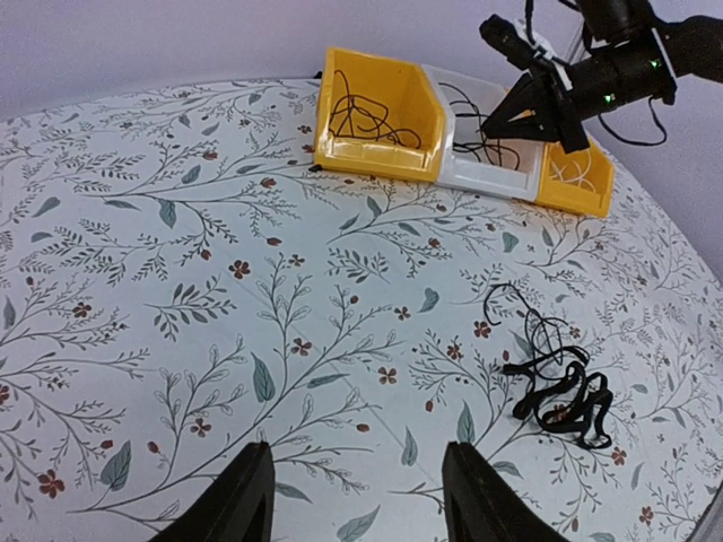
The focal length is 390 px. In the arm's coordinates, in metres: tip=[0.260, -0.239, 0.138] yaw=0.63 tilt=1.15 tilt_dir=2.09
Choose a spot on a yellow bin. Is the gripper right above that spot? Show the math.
Yellow bin: at (373, 79)
Spot straight below the gripper: (304, 497)
Error right in the image: about 0.037 m
Error up in the image: about 0.440 m
Image right, in the arm's axes = (cos(yaw), sin(yaw)) = (cos(0.63), sin(0.63)) = (0.808, 0.589)
Image up, in the arm's axes = (-sin(yaw), cos(yaw)) = (-0.589, 0.808)
Move = error right * image right + error up * image up = 0.037 * (0.808, 0.589) + 0.440 * (-0.589, 0.808) = (-0.229, 0.377) m
Goal = tip + move = (0.260, -0.239) + (-0.229, 0.377) = (0.031, 0.138) m
Length of the move = sqrt((-0.229)^2 + 0.377^2) = 0.441 m
Lined up (within 0.02 m)? 0.441 >= 0.02, so no
